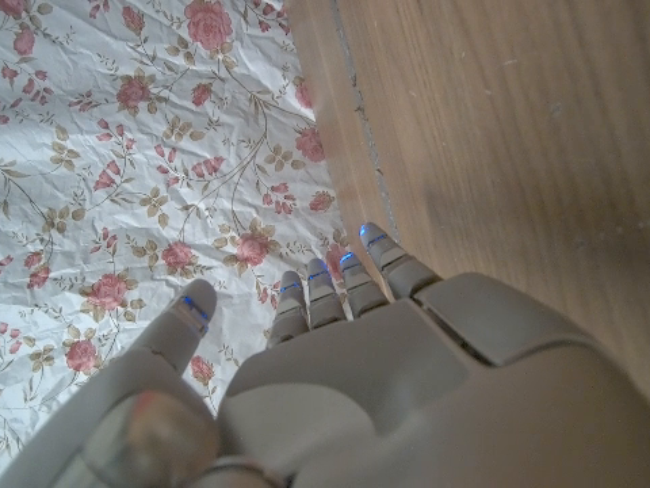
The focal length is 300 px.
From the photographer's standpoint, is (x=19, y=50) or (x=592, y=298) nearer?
(x=592, y=298)

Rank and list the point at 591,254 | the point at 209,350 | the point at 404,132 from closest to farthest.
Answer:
the point at 591,254, the point at 404,132, the point at 209,350

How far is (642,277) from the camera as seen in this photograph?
0.10m

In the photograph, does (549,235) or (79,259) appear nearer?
(549,235)

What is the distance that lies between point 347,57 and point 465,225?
0.21m

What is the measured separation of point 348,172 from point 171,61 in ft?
1.31

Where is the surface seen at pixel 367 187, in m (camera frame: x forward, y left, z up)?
(0.352, -0.049, 0.059)

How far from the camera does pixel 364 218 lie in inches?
15.70

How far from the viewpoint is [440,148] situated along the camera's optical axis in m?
0.18

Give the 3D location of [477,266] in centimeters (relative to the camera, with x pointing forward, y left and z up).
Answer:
(18.1, -9.0, -1.2)

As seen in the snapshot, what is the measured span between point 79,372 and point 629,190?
0.65 m

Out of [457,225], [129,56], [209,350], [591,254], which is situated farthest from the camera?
[129,56]

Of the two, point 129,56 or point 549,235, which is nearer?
point 549,235

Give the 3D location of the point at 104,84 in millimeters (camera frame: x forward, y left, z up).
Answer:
(533, 392, 260)

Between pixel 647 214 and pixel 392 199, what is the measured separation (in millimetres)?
200

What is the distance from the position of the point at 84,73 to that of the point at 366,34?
0.56m

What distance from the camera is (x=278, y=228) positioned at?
533 millimetres

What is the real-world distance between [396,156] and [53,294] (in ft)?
1.85

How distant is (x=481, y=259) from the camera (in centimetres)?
17.5

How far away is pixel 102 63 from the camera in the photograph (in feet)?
1.76

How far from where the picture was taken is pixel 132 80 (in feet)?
1.77

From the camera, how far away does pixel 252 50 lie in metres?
0.56

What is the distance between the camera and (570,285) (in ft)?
0.40
